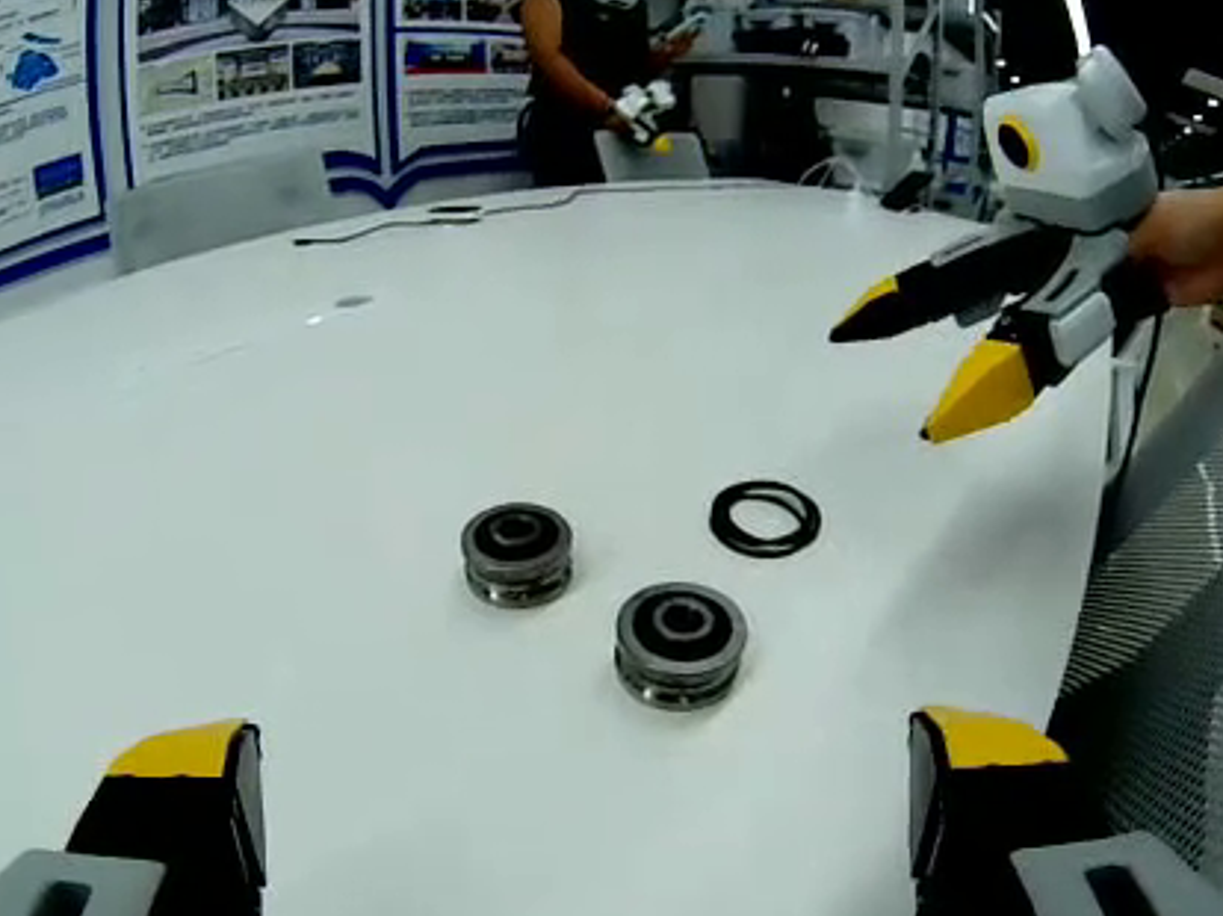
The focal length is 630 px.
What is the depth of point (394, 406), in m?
0.367
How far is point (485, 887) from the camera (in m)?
0.128
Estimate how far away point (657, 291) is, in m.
0.578
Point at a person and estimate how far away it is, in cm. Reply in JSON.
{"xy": [601, 25], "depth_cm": 139.6}
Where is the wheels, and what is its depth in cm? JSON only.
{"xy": [518, 554], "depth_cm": 22.0}
